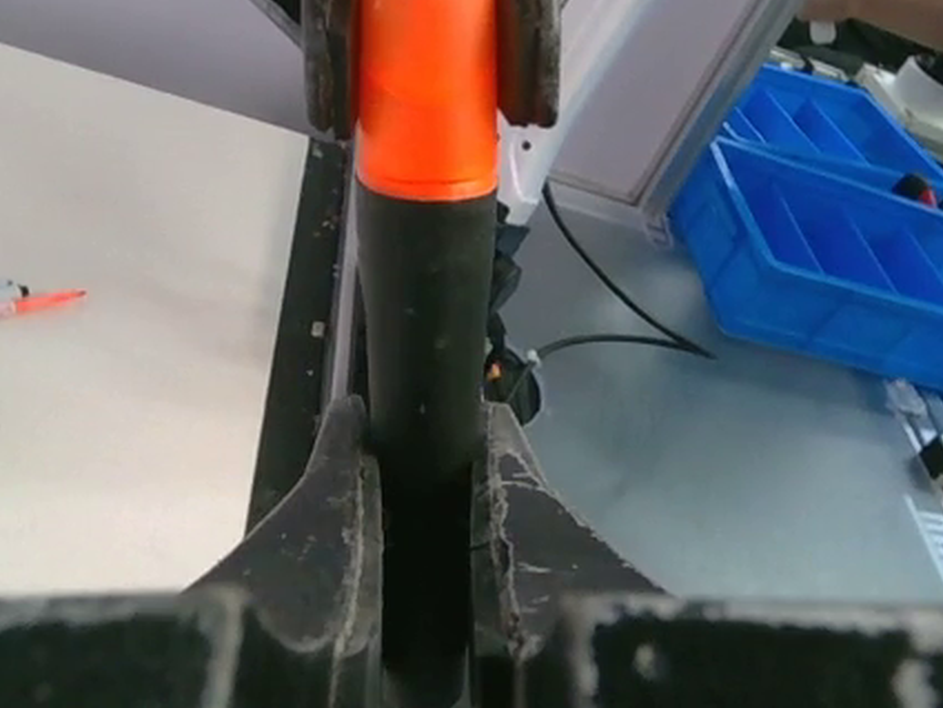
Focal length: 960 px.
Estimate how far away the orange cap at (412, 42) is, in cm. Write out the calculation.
Physical size: about 1.5 cm
Edges: (360, 42), (495, 42)
Size in the image = 495 - 360 = 135 px
Depth = focal length * physical size / size in the image = 960 * 1.5 / 135 = 10.7 cm
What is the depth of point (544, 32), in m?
0.107
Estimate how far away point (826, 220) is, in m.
0.966
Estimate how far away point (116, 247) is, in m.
0.645
